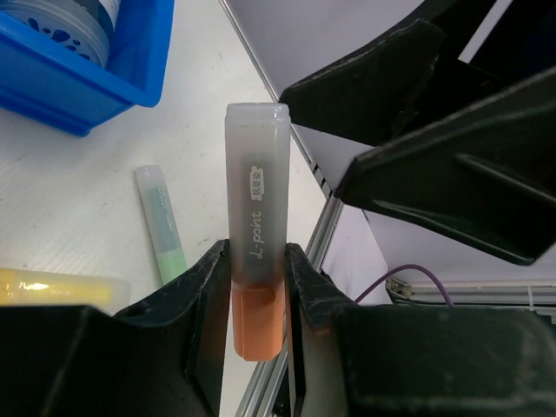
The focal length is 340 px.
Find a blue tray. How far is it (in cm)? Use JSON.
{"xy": [49, 84], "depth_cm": 18.6}
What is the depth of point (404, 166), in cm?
9.4
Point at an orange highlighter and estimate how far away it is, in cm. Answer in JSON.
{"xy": [257, 126], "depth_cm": 11.6}
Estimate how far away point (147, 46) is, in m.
0.208
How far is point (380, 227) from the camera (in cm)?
67.4
